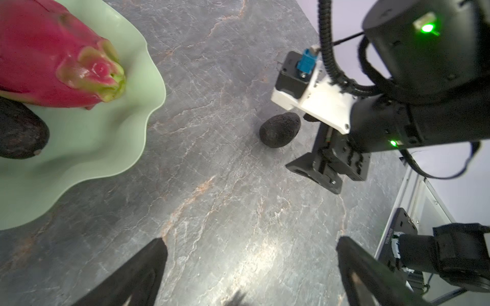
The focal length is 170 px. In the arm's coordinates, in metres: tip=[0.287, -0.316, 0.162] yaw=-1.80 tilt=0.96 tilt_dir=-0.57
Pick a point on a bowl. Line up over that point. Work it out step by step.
Bowl: at (87, 148)
Going straight down, the gripper lands at: (196, 240)
Error right in the image ≈ -0.130 m
Error up in the image ≈ 0.090 m
Image right, in the arm's axes = (cos(yaw), sin(yaw)) = (cos(-1.80), sin(-1.80)) = (-0.227, -0.974)
Image up, in the arm's axes = (-sin(yaw), cos(yaw)) = (0.974, -0.227)
Move = error right · image right + error up · image up = -0.130 · (-0.227, -0.974) + 0.090 · (0.974, -0.227) = (0.117, 0.106) m
Target = tip + move = (0.287, -0.316) + (0.117, 0.106) = (0.404, -0.210) m
Distance to move = √(0.117² + 0.106²) = 0.158 m
Lined up to begin with (within 0.02 m)? 0.158 ≥ 0.02, so no
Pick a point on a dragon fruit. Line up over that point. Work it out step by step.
Dragon fruit: at (52, 58)
Going straight down, the gripper lands at: (196, 240)
Error right in the image ≈ -0.143 m
Error up in the image ≈ 0.130 m
Image right, in the arm's axes = (cos(yaw), sin(yaw)) = (cos(-1.80), sin(-1.80)) = (-0.227, -0.974)
Image up, in the arm's axes = (-sin(yaw), cos(yaw)) = (0.974, -0.227)
Move = error right · image right + error up · image up = -0.143 · (-0.227, -0.974) + 0.130 · (0.974, -0.227) = (0.159, 0.110) m
Target = tip + move = (0.287, -0.316) + (0.159, 0.110) = (0.446, -0.206) m
Distance to move = √(0.159² + 0.110²) = 0.193 m
Lined up to begin with (within 0.02 m)? 0.193 ≥ 0.02, so no
